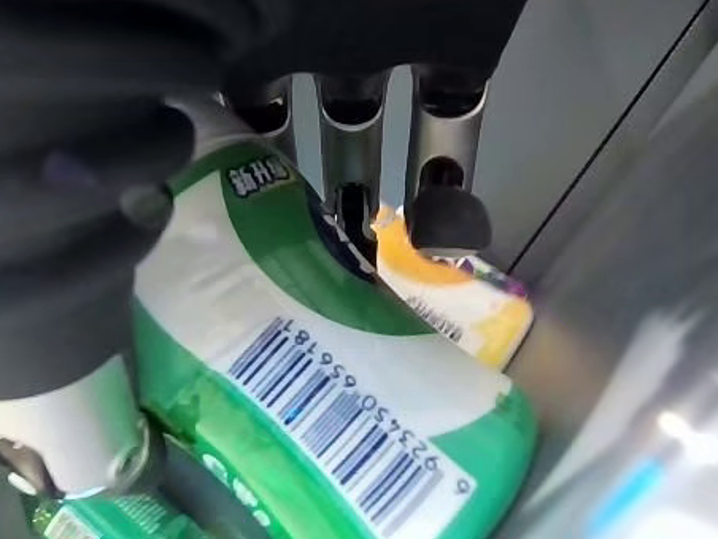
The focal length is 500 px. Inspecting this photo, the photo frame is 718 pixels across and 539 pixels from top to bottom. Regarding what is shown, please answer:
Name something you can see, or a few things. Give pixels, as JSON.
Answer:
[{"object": "orange-and-white pack", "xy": [472, 312]}]

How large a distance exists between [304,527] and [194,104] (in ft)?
0.26

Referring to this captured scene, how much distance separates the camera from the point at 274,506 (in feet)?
0.26

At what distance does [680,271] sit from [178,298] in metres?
0.11

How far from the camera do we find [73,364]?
6.9 cm

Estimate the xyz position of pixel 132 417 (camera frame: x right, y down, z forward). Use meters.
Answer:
(-0.037, 0.024, 0.079)

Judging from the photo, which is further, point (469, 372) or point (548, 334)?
point (548, 334)

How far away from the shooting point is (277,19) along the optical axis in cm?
6.6

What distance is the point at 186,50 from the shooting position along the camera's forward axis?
56 millimetres

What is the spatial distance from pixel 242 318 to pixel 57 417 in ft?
0.10

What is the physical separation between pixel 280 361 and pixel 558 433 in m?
0.07

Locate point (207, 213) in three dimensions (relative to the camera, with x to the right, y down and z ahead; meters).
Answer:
(-0.027, -0.010, 0.089)

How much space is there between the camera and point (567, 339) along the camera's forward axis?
14.7 centimetres

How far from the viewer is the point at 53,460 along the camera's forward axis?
0.07 m

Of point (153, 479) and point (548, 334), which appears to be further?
point (548, 334)

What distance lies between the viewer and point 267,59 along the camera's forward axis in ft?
0.25

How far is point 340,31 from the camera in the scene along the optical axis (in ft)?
0.24
